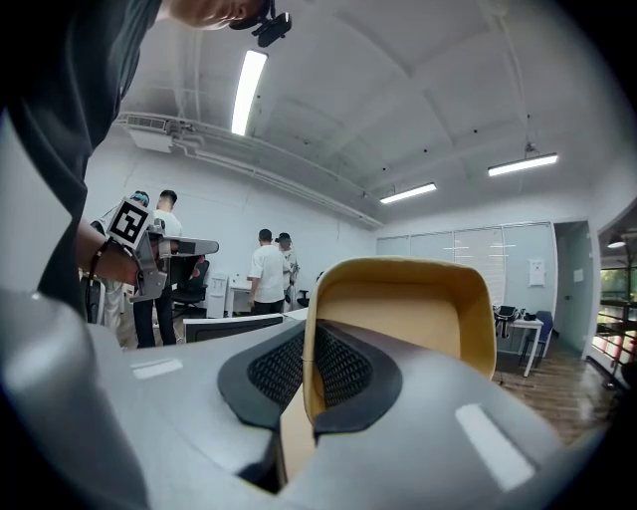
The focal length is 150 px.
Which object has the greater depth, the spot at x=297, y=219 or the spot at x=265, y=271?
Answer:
the spot at x=297, y=219
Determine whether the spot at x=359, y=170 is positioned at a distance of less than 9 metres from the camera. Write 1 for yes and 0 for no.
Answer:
1
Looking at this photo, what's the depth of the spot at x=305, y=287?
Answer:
~3.57 metres
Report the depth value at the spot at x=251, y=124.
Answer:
~2.29 metres
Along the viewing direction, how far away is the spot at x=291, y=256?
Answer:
~2.51 metres
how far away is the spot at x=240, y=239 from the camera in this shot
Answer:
~2.85 metres
